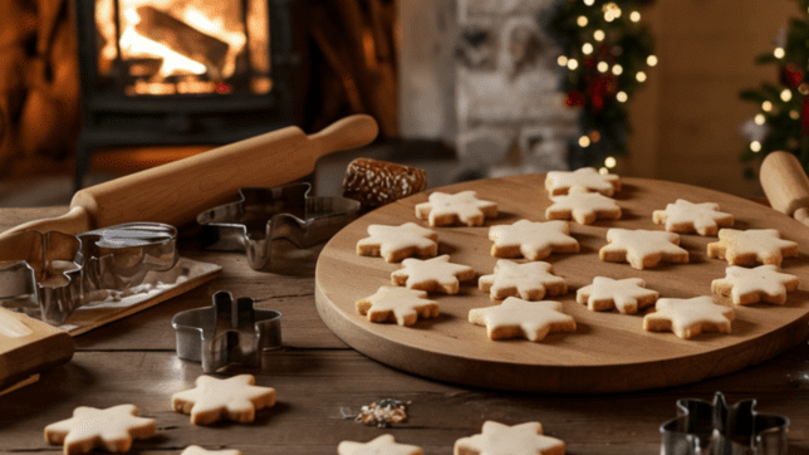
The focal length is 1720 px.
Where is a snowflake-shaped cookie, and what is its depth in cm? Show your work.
Pixel: (99, 430)
Opposite edges: (44, 436), (155, 424)
Size in pixels = sqrt((155 - 44)^2 + (436 - 424)^2) = 112 px
True size: about 6.2 cm
Distance from the camera = focal length * true size / size in pixels = 1720 * 6.2 / 112 = 95.2 cm
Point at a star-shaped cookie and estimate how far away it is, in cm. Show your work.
Pixel: (510, 448)
Opposite edges: (455, 449), (565, 448)
Size in pixels = sqrt((565 - 455)^2 + (449 - 448)^2) = 110 px
True size: about 6.1 cm
Distance from the camera = focal length * true size / size in pixels = 1720 * 6.1 / 110 = 95.4 cm
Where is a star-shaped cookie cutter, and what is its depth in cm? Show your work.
Pixel: (274, 221)
Opposite edges: (201, 231), (361, 208)
Size in pixels = sqrt((361 - 201)^2 + (231 - 208)^2) = 162 px
True size: about 11.6 cm
Distance from the camera = focal length * true size / size in pixels = 1720 * 11.6 / 162 = 123.2 cm
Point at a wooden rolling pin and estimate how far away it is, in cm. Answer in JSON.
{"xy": [191, 185], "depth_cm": 124.2}
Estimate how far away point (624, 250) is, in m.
1.16
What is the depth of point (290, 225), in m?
1.22
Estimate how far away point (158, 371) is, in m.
1.04
